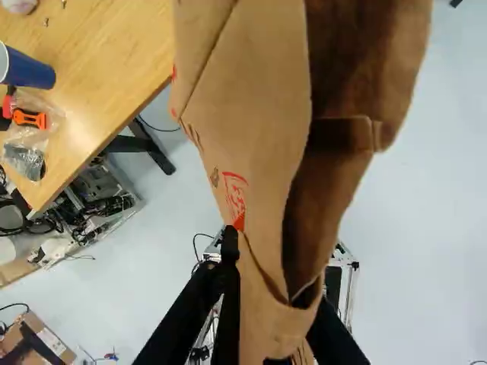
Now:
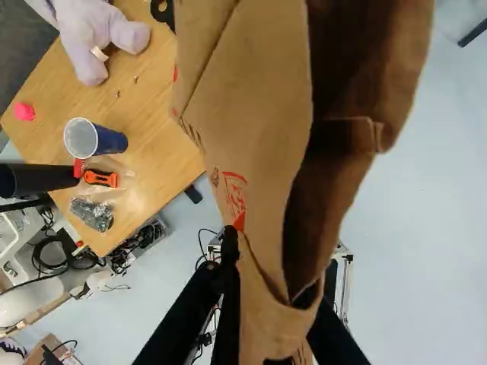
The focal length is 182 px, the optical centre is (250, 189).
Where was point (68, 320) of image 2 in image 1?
[44, 295]
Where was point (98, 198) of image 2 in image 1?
[29, 142]
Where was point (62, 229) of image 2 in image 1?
[16, 190]
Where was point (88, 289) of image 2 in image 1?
[44, 254]
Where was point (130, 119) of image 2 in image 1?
[58, 49]
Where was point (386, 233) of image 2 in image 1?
[364, 208]
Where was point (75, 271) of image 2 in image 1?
[30, 235]
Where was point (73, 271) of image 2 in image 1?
[27, 234]
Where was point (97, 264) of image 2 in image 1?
[54, 230]
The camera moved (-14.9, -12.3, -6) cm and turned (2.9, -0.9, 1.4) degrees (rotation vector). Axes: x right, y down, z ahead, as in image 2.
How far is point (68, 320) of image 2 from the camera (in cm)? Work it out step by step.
Same point in image 1: (44, 295)
Lens distortion: too large to triangulate
Depth by eye ≈ 165.7 cm
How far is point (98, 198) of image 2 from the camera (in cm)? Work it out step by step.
Same point in image 1: (29, 142)
Lens distortion: too large to triangulate
Depth by eye ≈ 58.2 cm
